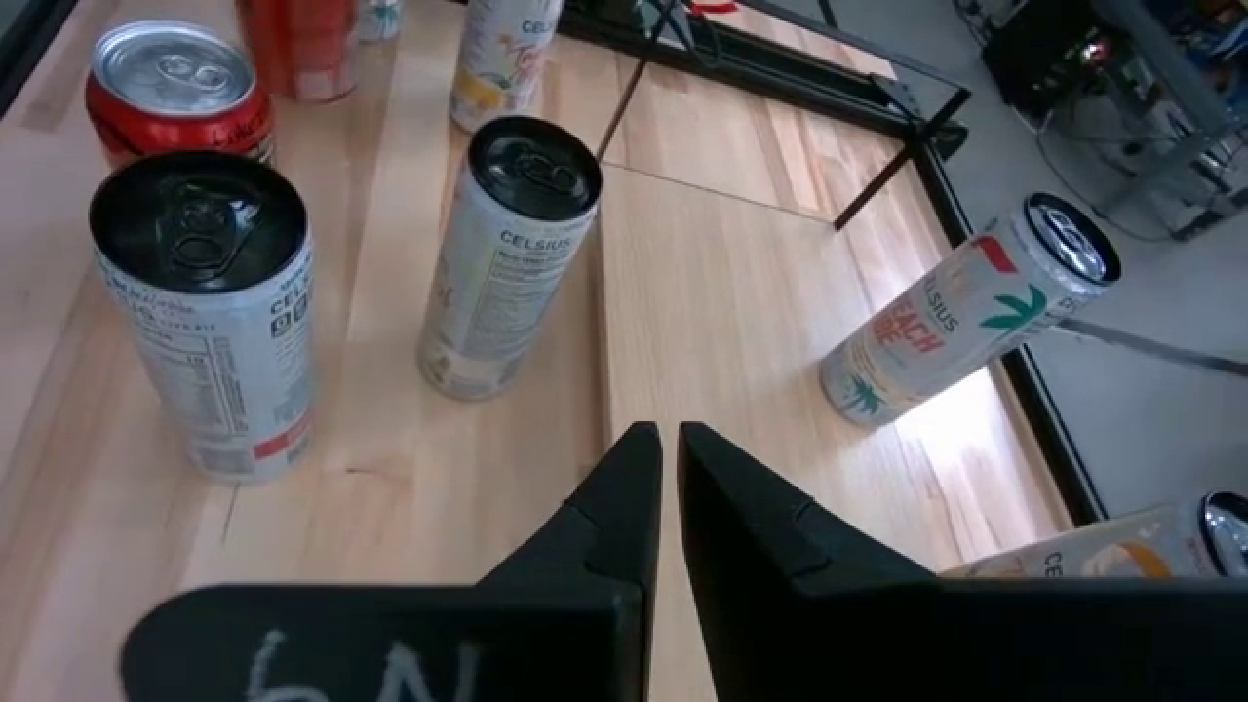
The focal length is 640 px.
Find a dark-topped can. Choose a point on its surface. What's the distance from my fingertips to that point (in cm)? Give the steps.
Where the fingertips would meet: pixel (681, 454), depth ~ 10.9 cm
Dark-topped can: pixel (1034, 266), depth ~ 28.1 cm
Forward = object depth - fingertip depth = 28.1 - 10.9 = 17.2 cm
Right of the fingertips ~ 17.5 cm
Down from the fingertips ~ -5.4 cm
Total distance = sqrt(forward**2 + right**2 + down**2) = sqrt(17.2**2 + 17.5**2 + (-5.4)**2) = 25.1 cm
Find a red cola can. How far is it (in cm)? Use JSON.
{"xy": [176, 96], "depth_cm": 24.1}
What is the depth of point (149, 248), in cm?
17.4
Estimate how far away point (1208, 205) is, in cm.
270.8
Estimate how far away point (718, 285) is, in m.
0.411
